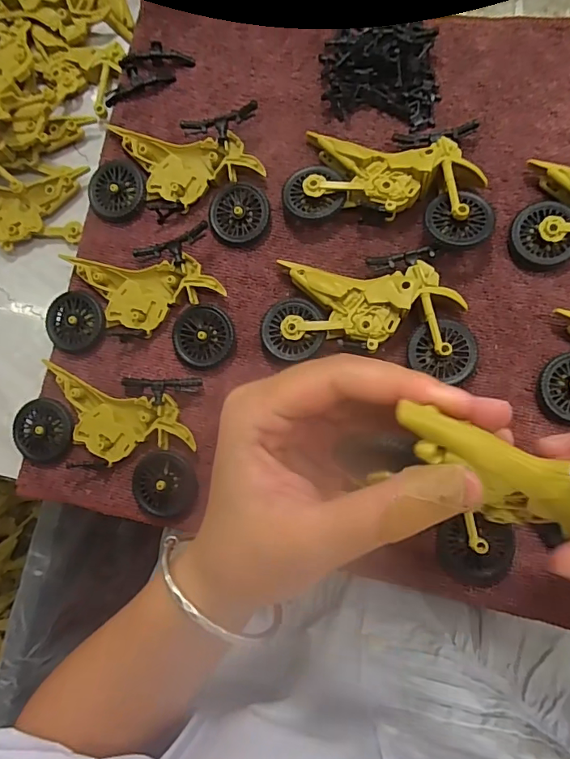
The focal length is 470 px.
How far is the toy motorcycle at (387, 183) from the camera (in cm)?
26.8
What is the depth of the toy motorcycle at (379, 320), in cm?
26.3
